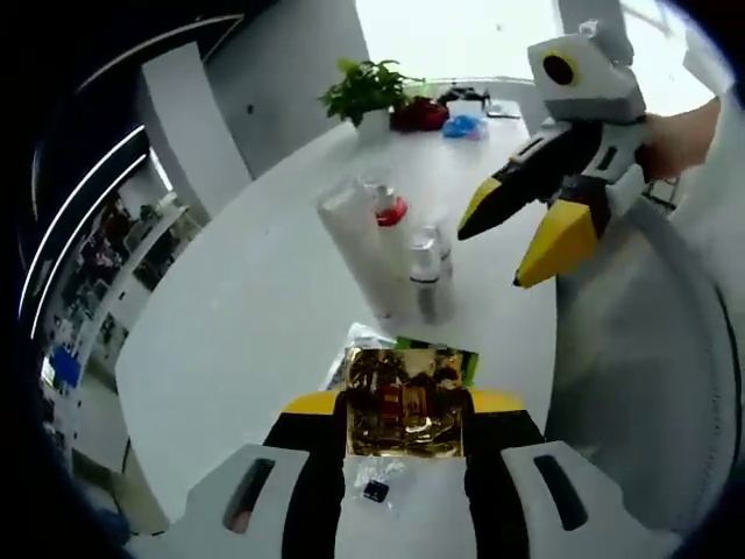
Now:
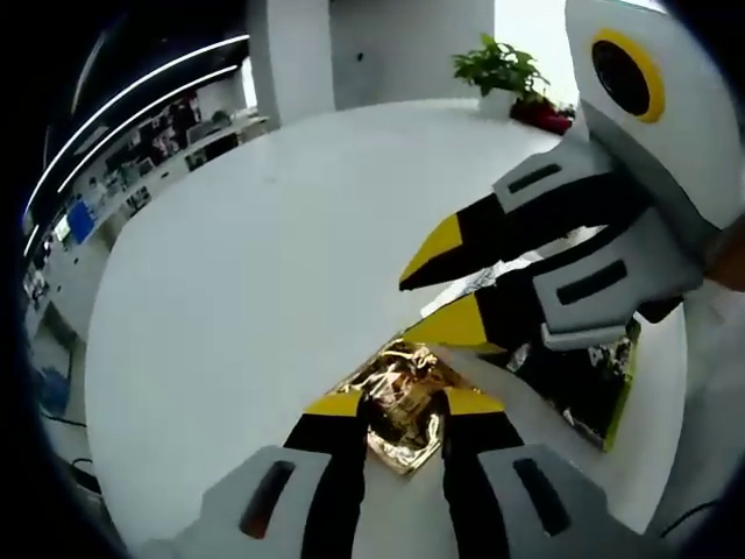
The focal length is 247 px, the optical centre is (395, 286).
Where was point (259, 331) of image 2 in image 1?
[248, 430]
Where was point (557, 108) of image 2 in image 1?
[433, 101]
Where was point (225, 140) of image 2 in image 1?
[162, 239]
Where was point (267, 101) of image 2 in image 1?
[183, 187]
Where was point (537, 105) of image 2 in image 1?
[410, 109]
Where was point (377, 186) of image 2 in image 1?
[278, 300]
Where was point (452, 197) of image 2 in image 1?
[325, 292]
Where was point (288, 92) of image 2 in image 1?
[198, 171]
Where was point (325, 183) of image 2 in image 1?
[246, 306]
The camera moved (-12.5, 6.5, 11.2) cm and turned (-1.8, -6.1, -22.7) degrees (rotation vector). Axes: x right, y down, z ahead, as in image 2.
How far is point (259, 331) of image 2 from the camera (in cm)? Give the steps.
Match in image 1: (248, 430)
Lens distortion: too large to triangulate
Estimated depth ≈ 15.6 cm
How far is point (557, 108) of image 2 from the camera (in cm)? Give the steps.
Match in image 1: (433, 101)
Lens distortion: too large to triangulate
Estimated depth ≈ 63.8 cm
